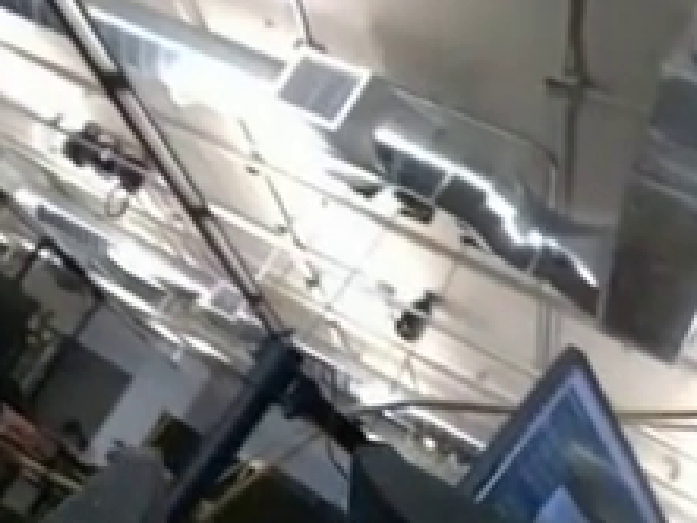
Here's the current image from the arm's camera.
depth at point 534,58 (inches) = 137.1
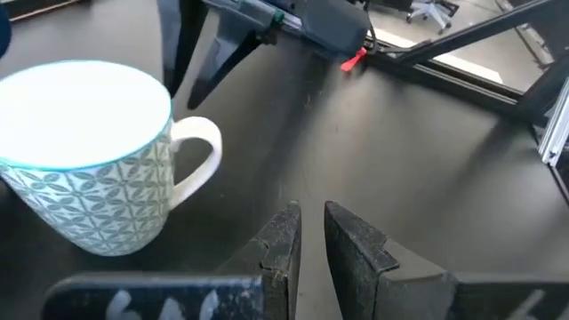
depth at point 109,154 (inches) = 4.9
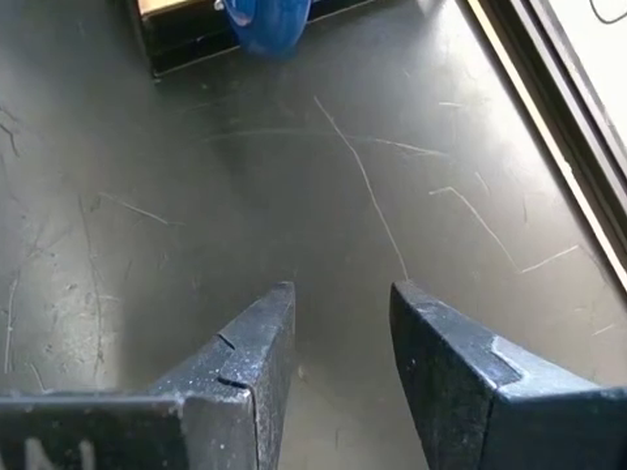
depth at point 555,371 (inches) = 2.6
